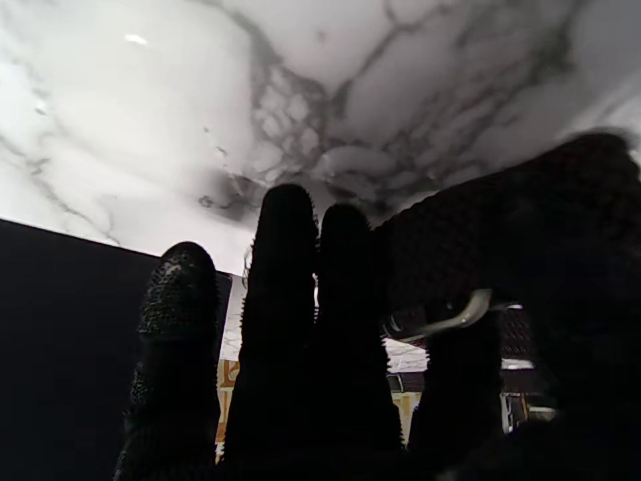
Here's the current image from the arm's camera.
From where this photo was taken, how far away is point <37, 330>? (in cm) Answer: Its depth is about 14.8 centimetres.
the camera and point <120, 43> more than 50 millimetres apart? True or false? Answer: True.
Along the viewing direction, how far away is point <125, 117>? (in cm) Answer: It's about 9.7 centimetres away.
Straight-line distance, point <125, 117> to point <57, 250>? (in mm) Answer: Approximately 95 millimetres.
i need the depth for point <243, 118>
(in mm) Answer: 95 millimetres, roughly.
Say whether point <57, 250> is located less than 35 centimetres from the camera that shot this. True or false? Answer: True.
